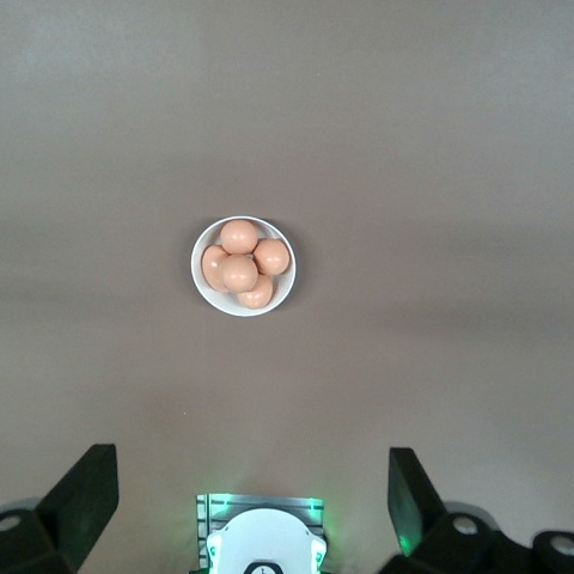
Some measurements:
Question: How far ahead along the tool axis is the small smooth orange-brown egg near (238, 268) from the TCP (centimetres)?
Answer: approx. 33.8 centimetres

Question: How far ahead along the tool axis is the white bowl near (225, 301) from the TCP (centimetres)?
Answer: approx. 39.3 centimetres

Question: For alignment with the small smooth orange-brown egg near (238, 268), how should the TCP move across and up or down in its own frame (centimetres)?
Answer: 3.8 centimetres left, then 4.3 centimetres up

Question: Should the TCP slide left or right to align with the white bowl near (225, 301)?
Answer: left

